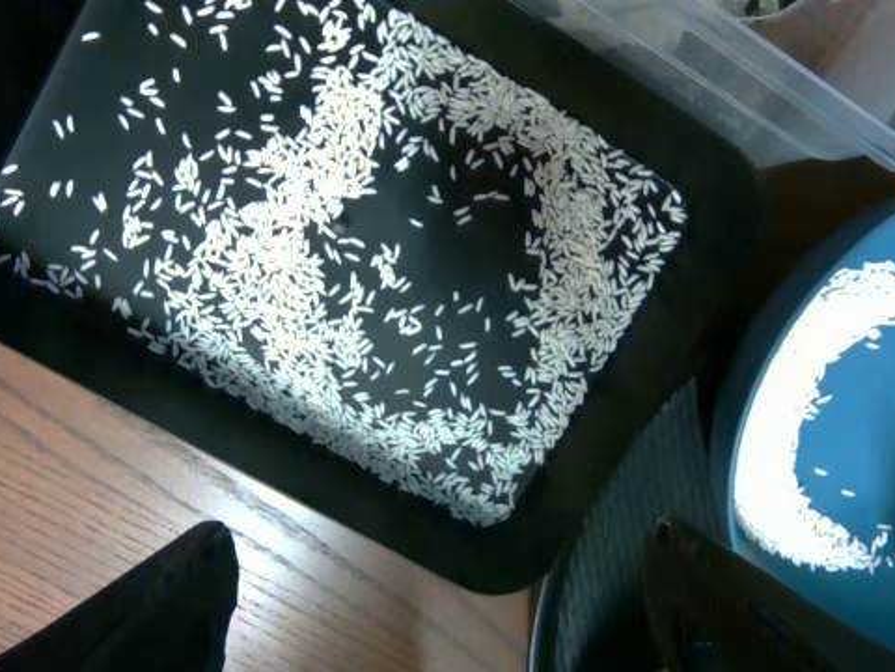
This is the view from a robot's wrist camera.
lateral/vertical alignment correction for the shallow black tray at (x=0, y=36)
Report lengths in cm. Reply in plain English.
=> For the TCP to aim directly at the shallow black tray, the required in-plane correction is 15.6 centimetres to the left and 7.4 centimetres up.
How far ahead along the tool axis is the shallow black tray from the TCP? Report lengths in cm. Reply in plain English.
=> The fingertips would come level with the shallow black tray after a forward move of 16.6 centimetres.
